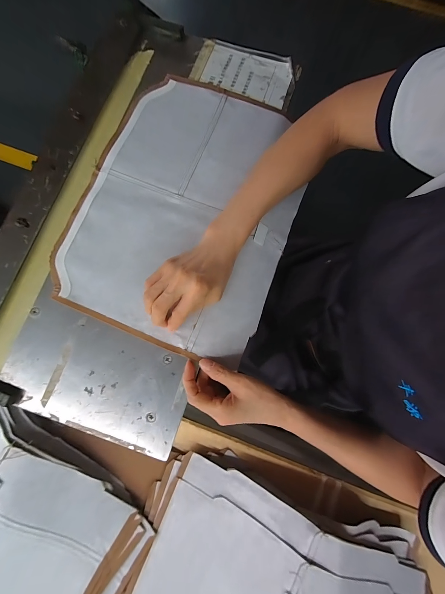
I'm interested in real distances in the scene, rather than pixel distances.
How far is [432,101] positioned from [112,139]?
400 millimetres

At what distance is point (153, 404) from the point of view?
0.320 metres

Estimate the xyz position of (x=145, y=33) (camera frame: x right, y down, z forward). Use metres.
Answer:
(-0.131, -0.445, 0.417)

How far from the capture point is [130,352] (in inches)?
12.91

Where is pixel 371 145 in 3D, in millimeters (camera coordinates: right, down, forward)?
(174, -178, 290)

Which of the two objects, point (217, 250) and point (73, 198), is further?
point (73, 198)

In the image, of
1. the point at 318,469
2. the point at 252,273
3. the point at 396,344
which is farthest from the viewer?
the point at 318,469

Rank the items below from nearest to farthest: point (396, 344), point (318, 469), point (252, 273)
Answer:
point (396, 344)
point (252, 273)
point (318, 469)

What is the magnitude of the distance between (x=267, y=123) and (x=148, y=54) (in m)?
0.235

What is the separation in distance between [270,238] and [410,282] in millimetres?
198

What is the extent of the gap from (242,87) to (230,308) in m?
0.370

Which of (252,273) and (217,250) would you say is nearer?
(217,250)

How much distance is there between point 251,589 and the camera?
1.116 feet

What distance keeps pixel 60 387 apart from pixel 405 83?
499mm

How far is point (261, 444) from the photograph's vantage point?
0.439 m

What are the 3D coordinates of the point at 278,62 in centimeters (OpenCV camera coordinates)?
(9.4, -38.9, 41.0)

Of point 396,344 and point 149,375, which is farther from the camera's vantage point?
point 149,375

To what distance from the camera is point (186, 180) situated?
0.371 m

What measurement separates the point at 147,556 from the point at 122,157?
1.962 ft

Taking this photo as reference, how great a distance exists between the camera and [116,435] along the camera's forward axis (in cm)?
31.0

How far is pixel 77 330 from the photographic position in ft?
1.097

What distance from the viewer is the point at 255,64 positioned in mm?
412

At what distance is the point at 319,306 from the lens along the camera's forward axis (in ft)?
1.478
